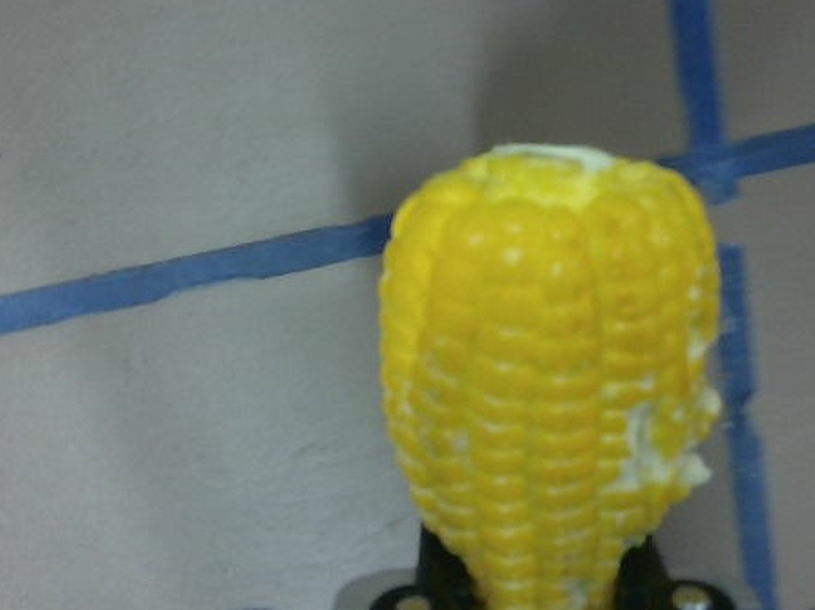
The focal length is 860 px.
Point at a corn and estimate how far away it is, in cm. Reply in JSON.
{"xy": [552, 393], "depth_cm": 12.5}
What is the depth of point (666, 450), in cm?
13.4
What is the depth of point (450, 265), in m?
0.126
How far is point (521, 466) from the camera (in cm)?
12.8
